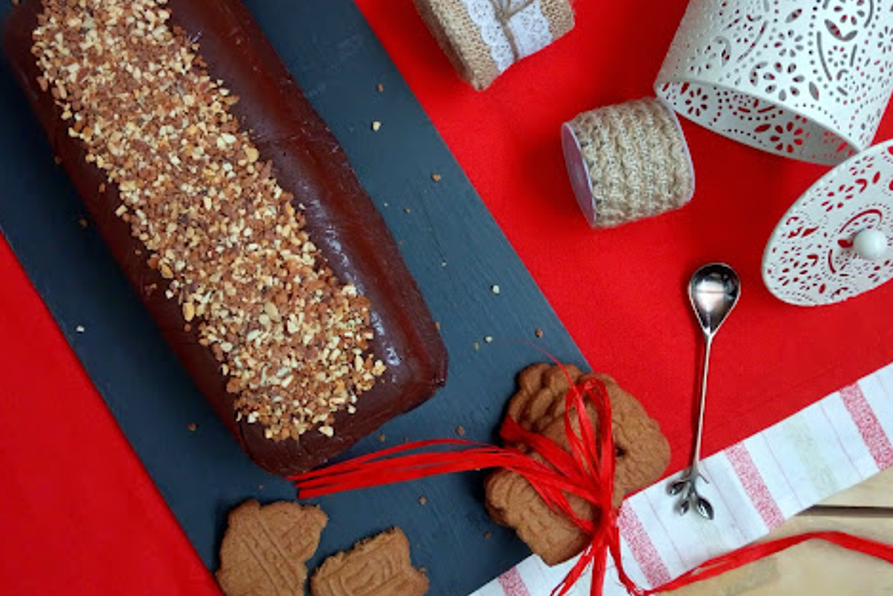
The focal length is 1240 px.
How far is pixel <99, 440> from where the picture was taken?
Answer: 580 mm
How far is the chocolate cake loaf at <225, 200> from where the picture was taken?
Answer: 514 mm
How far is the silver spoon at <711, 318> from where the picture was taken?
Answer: 579 mm
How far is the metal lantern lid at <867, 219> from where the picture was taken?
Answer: 531 mm
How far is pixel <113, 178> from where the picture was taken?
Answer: 520 mm
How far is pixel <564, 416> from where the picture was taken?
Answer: 545 mm
